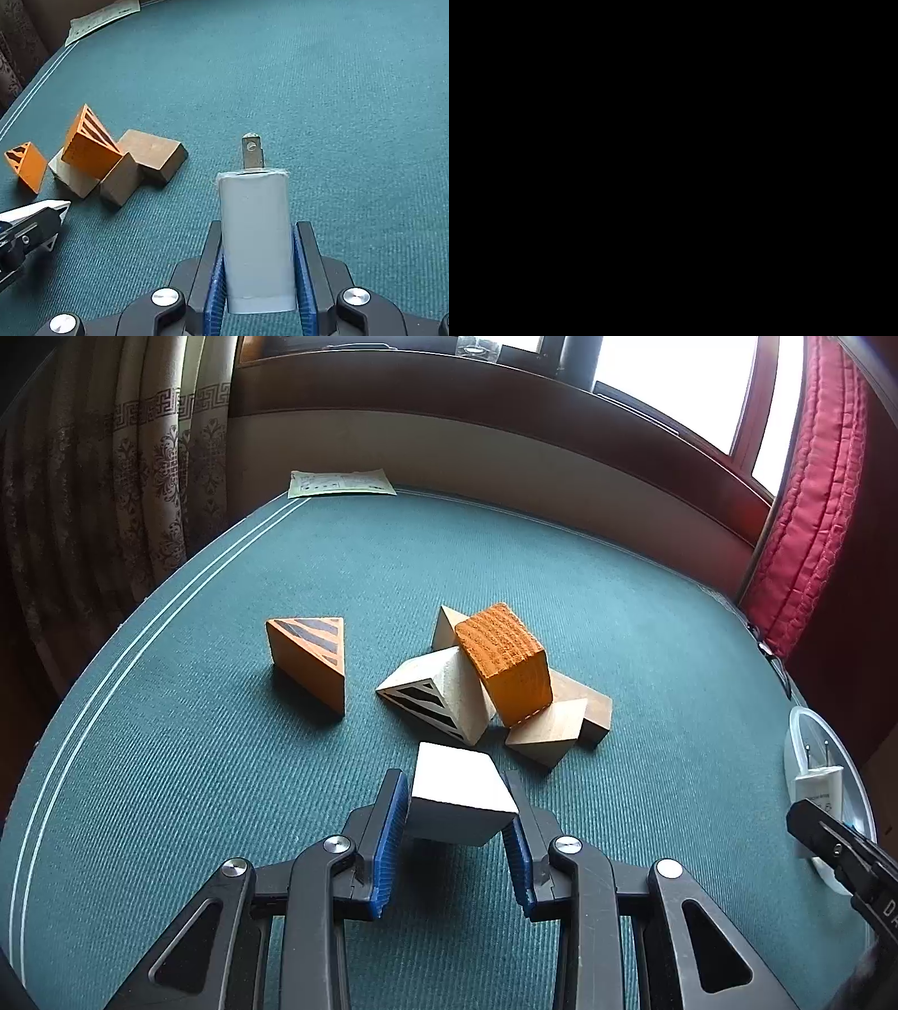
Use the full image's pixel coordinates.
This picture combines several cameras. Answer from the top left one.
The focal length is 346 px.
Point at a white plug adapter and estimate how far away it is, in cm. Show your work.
Pixel: (255, 241)
Opposite edges: (221, 226), (290, 221)
Span in pixels = sqrt((290 - 221)^2 + (226 - 221)^2) = 69 px
Physical span: about 2.1 cm
Depth = focal length * physical span / span in pixels = 346 * 2.1 / 69 = 10.5 cm
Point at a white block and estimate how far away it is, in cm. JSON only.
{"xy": [25, 214], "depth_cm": 18.9}
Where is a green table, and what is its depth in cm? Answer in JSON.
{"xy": [375, 84], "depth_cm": 25.8}
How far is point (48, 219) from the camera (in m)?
0.191
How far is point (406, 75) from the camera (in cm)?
25.6
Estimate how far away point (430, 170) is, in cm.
19.1
